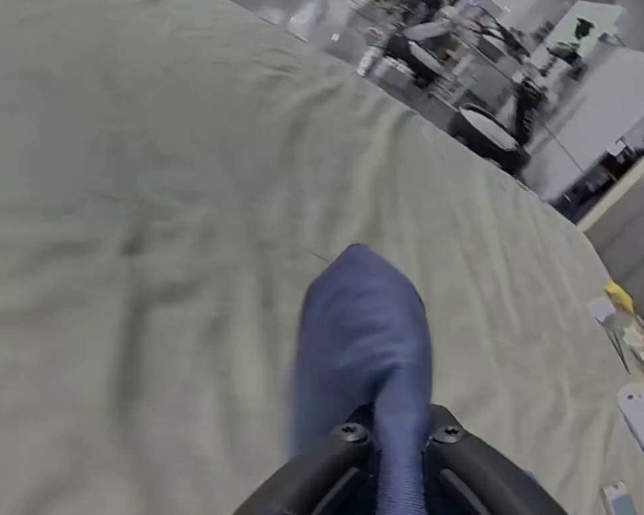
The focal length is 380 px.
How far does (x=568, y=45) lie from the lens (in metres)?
2.11

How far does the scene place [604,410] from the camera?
479 mm

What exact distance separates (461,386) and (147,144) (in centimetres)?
42.5

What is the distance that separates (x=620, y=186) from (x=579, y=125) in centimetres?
222.9

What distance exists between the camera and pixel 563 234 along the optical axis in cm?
101.5

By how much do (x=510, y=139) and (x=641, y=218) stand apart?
1981mm

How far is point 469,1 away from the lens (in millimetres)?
3095

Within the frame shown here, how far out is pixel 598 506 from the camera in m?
0.32

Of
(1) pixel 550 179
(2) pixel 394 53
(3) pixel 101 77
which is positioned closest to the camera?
(3) pixel 101 77

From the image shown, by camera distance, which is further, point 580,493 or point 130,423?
point 580,493

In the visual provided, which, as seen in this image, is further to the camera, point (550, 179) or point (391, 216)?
point (550, 179)

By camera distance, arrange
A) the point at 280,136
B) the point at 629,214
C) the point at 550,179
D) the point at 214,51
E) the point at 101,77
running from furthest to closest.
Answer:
the point at 550,179
the point at 629,214
the point at 214,51
the point at 280,136
the point at 101,77

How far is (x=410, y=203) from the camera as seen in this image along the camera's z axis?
59.8 centimetres

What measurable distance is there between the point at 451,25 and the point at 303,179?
3928mm

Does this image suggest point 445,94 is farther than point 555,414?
Yes

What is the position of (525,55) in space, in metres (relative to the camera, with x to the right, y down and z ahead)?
(1.416, -1.487, 2.215)

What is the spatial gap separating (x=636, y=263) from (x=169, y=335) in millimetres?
1266

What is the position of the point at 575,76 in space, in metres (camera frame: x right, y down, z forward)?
(1.928, -1.445, 2.292)

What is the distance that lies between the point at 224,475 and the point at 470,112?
314.9cm

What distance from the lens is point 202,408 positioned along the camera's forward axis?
24.2 cm

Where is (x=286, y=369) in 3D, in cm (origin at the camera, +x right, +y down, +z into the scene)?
(-3.0, 8.8, 29.6)

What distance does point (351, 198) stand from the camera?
0.51m

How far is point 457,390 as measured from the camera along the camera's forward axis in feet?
1.20
